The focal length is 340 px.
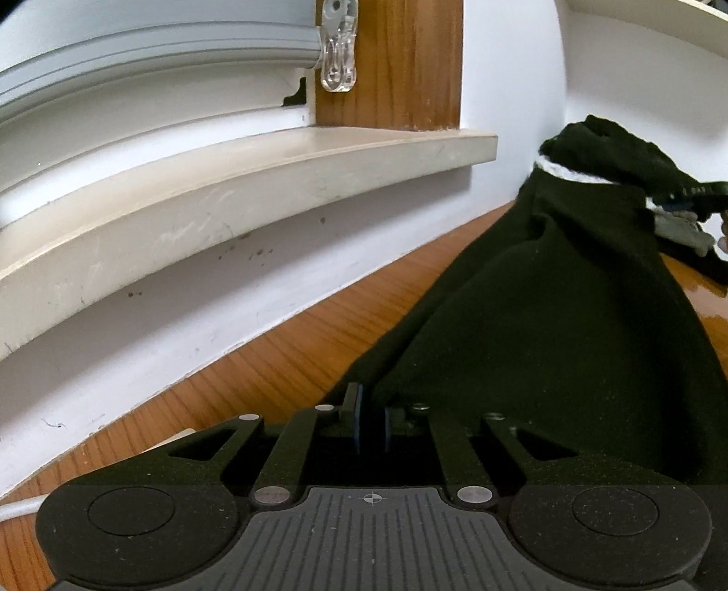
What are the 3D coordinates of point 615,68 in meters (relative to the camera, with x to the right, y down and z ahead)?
(0.572, -0.536, 0.505)

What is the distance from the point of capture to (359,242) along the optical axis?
26.2cm

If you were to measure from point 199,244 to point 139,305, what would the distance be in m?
0.060

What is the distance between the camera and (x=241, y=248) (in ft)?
0.614

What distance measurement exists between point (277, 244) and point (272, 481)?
163mm

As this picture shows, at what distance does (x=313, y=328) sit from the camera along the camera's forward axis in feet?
0.734

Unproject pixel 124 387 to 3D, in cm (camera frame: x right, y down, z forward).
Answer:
(-13.1, 4.9, 15.1)

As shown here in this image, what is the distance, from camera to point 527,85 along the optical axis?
16.25 inches

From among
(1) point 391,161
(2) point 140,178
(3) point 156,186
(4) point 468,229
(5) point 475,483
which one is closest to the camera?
(5) point 475,483

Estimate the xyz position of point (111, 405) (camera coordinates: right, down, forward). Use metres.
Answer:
(-0.140, 0.059, 0.146)

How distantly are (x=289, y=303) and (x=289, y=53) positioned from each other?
192 millimetres

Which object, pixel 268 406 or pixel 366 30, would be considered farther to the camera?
pixel 366 30

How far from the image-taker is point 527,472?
6.1 cm

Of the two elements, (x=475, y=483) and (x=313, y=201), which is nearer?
(x=475, y=483)

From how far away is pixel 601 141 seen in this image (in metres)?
0.464

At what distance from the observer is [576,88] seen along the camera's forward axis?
0.601 meters

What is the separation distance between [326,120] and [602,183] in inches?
17.12

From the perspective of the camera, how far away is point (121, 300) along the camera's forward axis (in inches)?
5.50

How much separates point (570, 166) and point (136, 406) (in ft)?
2.143

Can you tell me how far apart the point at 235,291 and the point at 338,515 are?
16.4 centimetres

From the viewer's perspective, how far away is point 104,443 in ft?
0.442

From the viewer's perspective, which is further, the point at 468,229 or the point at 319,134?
the point at 468,229

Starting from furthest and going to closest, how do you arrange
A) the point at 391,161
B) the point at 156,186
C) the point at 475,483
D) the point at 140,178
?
the point at 391,161, the point at 140,178, the point at 156,186, the point at 475,483
